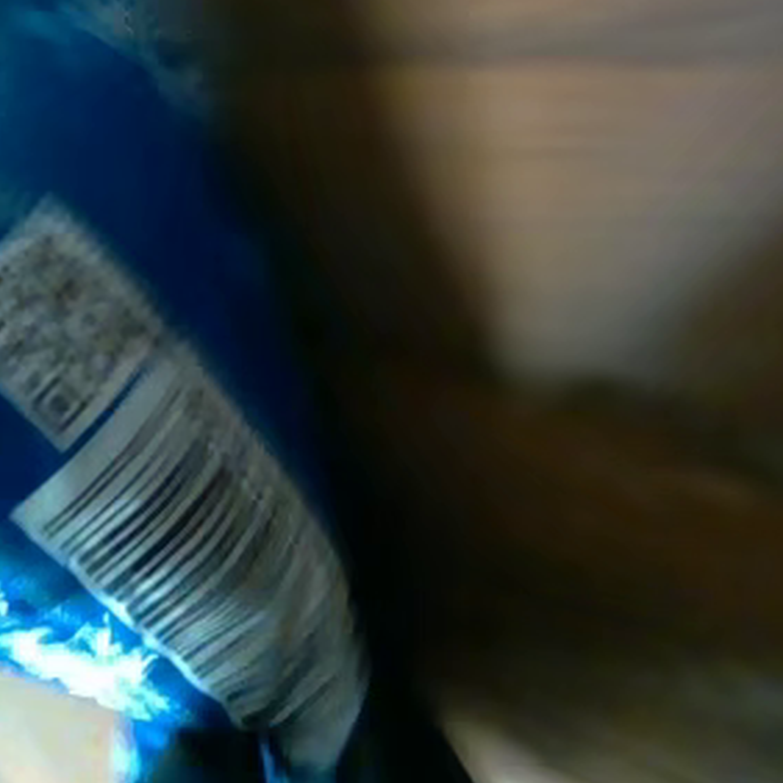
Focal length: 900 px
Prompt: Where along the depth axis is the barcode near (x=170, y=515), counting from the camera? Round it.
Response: It's roughly 7 cm from the lens.

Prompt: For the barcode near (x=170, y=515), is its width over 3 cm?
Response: no

